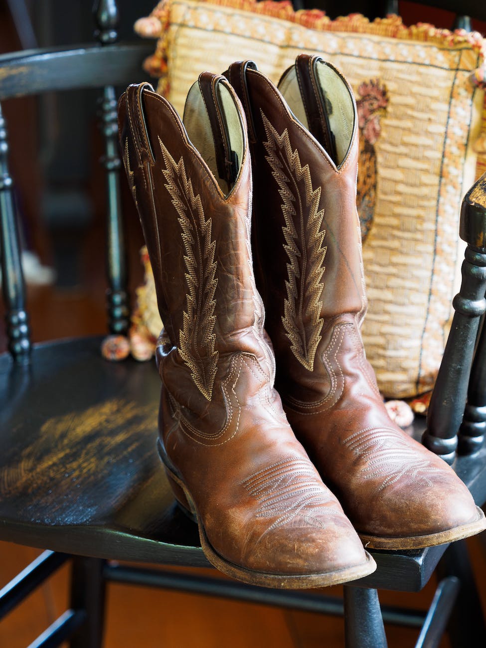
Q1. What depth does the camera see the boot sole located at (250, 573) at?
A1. I'd say 0.722 m.

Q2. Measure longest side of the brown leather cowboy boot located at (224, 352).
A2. It's 0.367 m long.

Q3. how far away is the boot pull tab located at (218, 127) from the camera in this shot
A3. It's about 0.788 m away.

